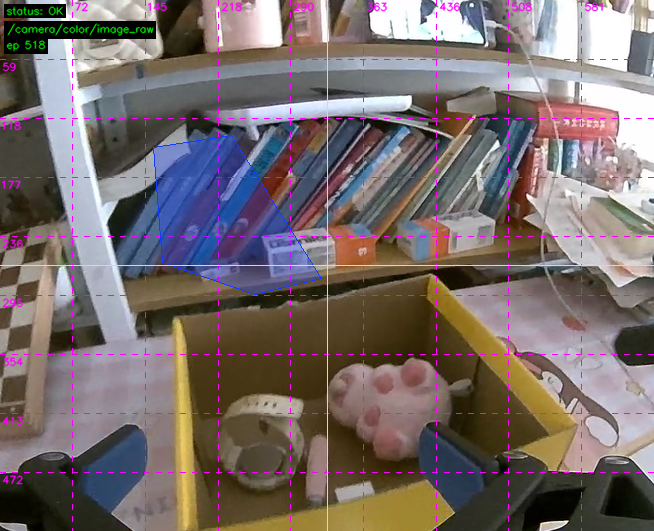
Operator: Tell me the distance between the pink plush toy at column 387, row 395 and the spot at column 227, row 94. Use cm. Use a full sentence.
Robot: The actual distance between the pink plush toy at column 387, row 395 and the spot at column 227, row 94 is close to 55.7 centimeters.
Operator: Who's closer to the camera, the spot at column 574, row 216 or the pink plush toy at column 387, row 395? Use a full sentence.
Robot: Between the spot at column 574, row 216 and the pink plush toy at column 387, row 395, the one closer to the camera is the pink plush toy at column 387, row 395.
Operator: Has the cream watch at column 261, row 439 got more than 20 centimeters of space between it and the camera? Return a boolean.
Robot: true
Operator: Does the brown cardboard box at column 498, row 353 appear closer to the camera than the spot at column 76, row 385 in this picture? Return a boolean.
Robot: true
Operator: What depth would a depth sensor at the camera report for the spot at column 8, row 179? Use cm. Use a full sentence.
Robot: The distance from the camera to the spot at column 8, row 179 is 67.3 centimeters.
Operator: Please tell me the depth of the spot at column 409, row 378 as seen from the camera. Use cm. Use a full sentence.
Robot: Looking through the camera, the spot at column 409, row 378 is about 35.4 centimeters away.
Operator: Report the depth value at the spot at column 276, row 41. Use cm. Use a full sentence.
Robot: The picture puts the spot at column 276, row 41 at a depth of 47.7 centimeters.
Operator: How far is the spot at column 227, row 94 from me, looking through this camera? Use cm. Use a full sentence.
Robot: The distance from the camera to the spot at column 227, row 94 is 71.1 centimeters.
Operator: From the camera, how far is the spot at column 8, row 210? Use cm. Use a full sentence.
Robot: In camera coordinates, the spot at column 8, row 210 has a depth of 62.3 centimeters.
